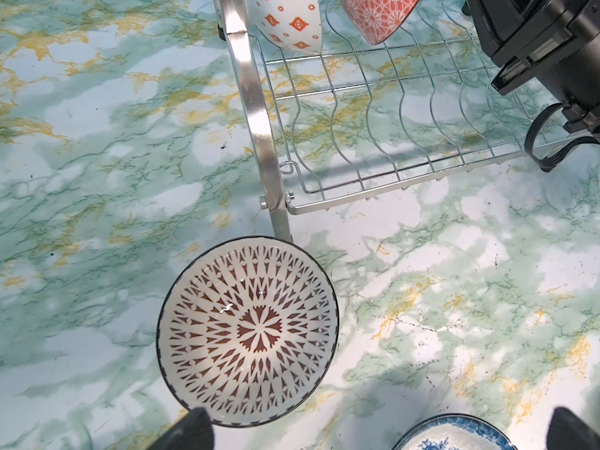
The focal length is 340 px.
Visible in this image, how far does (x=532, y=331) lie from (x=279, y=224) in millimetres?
256

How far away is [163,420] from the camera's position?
0.905 feet

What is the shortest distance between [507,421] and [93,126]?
447 millimetres

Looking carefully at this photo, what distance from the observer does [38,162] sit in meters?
0.349

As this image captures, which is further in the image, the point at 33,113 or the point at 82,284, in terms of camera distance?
the point at 33,113

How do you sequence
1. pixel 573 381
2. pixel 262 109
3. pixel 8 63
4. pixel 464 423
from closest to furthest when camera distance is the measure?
1. pixel 262 109
2. pixel 464 423
3. pixel 573 381
4. pixel 8 63

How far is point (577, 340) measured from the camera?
287 millimetres

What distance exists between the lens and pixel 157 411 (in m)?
0.278

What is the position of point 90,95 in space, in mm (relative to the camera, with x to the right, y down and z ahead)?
(-188, -113, 374)

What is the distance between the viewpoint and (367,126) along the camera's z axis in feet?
1.206

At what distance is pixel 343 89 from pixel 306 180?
4.46 inches

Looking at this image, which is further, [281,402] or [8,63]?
[8,63]

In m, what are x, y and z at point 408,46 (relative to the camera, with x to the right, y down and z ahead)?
(0.136, -0.206, 0.410)

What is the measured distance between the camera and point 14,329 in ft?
0.986

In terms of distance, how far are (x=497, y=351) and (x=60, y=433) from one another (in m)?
0.343

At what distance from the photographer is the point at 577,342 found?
0.940ft

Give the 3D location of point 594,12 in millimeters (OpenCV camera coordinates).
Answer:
(139, -95, 139)

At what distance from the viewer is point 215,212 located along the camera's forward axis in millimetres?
333

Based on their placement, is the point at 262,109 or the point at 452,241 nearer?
the point at 262,109

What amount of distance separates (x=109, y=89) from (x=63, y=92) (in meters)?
0.037

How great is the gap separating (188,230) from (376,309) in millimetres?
177

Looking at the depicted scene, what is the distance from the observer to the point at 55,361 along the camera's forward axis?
0.292 m

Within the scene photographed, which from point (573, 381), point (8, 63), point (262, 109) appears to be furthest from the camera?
point (8, 63)
